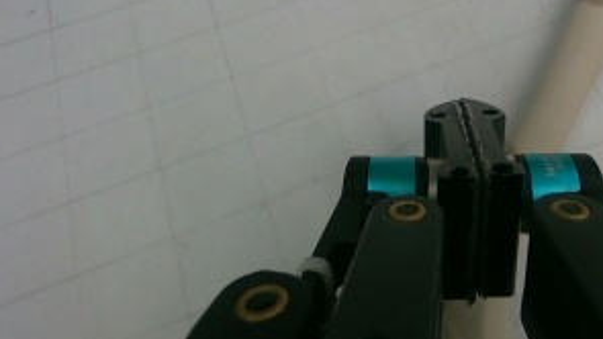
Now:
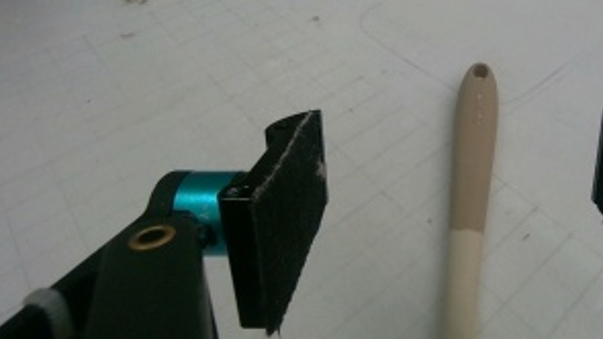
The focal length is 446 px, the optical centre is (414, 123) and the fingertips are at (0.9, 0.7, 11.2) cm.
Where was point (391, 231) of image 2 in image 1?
out of view
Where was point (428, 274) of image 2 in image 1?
[525, 55]
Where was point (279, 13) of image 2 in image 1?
out of view
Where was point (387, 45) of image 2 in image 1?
out of view
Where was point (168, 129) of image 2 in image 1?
out of view
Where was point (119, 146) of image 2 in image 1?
out of view
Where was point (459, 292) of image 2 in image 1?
[560, 79]
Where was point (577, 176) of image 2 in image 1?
out of view
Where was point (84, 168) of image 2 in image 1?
out of view
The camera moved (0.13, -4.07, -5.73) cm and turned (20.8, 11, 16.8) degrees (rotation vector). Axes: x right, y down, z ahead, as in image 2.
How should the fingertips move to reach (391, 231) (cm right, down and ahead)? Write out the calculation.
Same point in image 1: out of view, so can't triangulate
Depth ≈ 20.3 cm
Right of the camera = (x - centre x) * depth / focal length = (391 - 414) * 20.3 / 446 = -1.0 cm
Down from the camera = (y - centre y) * depth / focal length = (231 - 123) * 20.3 / 446 = 4.9 cm
Offset = (right, down, depth) - fingertips = (-1.0, 4.9, 20.3) - (0.9, 0.7, 11.2) = (-1.9, 4.2, 9.1) cm
Between the fingers? no
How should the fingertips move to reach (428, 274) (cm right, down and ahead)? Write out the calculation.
Same point in image 1: (525, 55)
Lens distortion: small
Corrected for the turn = (525, 55) rotated by (-20.8, -11, -16.8) degrees = (438, 200)
Parallax in y = 200 - 274 = -74 px
Pixels from centre = 200 - 123 = 77 px
Depth = (focal length * move down - pixels from centre * move ahead) / parallax = (446 * (-4.07) - 77 * (-5.73)) / (-74) = (-1815.22 - (-441.21)) / (-74) = -1374.01 / (-74) = 18.6 cm
Right of the camera = (x - centre x) * depth / focal length = (428 - 414) * 18.6 / 446 = 0.6 cm
Down from the camera = (y - centre y) * depth / focal length = (274 - 123) * 18.6 / 446 = 6.3 cm
Offset = (right, down, depth) - fingertips = (0.6, 6.3, 18.6) - (0.9, 0.7, 11.2) = (-0.3, 5.6, 7.4) cm
Between the fingers? no
